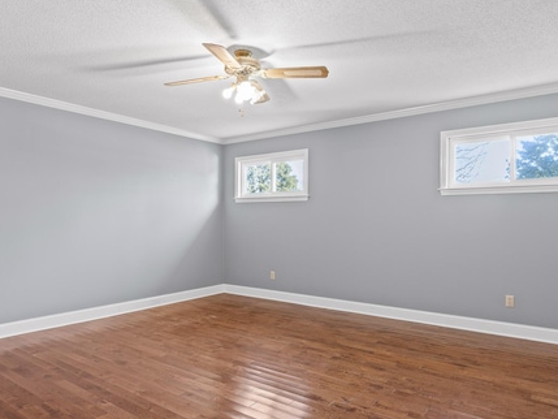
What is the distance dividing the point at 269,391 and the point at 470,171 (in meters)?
3.29

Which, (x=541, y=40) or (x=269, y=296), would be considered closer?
(x=541, y=40)

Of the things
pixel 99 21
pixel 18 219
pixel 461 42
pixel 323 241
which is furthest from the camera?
pixel 323 241

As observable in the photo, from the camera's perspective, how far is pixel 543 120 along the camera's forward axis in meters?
4.11

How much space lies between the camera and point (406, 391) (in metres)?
2.79

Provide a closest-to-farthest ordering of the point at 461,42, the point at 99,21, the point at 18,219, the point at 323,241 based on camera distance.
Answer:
the point at 99,21, the point at 461,42, the point at 18,219, the point at 323,241

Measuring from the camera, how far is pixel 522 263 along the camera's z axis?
4.16 meters

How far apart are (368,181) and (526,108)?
1766mm

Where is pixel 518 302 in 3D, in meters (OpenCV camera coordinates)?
(2.40, 0.94, 4.16)

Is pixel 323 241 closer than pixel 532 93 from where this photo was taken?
No

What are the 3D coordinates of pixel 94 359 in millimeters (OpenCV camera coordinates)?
(-1575, 1279, 3243)

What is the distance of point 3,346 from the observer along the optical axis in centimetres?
350

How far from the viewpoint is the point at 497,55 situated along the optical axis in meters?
3.28

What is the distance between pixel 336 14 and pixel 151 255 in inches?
156

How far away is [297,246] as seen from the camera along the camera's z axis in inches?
225

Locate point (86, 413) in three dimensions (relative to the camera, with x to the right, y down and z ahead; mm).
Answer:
(-1181, 1247, 2324)

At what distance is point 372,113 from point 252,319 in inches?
115

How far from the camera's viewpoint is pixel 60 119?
4407 millimetres

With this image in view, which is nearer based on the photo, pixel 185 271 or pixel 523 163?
pixel 523 163

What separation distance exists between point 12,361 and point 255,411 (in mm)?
2214

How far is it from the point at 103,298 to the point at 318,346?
274cm

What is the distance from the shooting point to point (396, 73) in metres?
3.63

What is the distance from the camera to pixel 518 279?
417 cm
